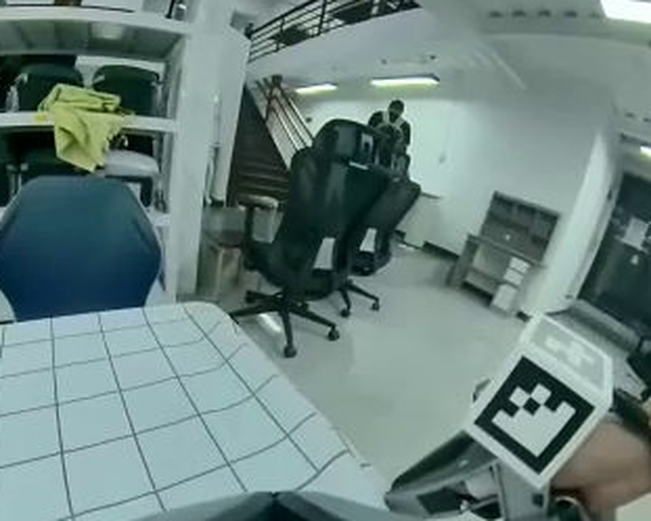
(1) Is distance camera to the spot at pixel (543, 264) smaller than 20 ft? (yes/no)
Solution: Yes.
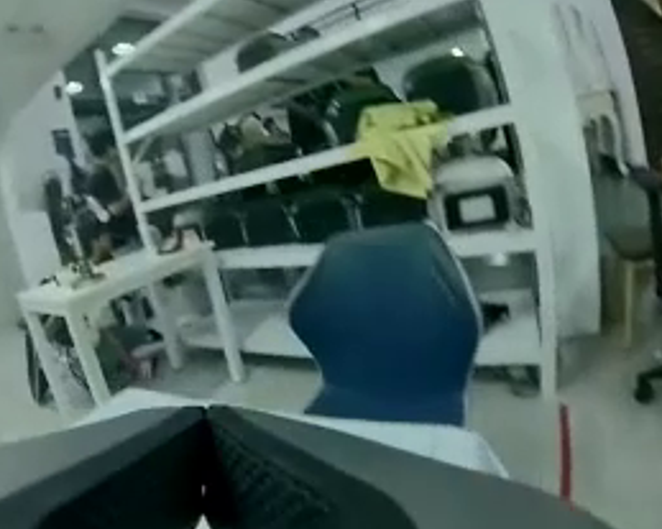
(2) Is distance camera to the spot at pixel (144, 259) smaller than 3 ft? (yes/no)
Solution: No.
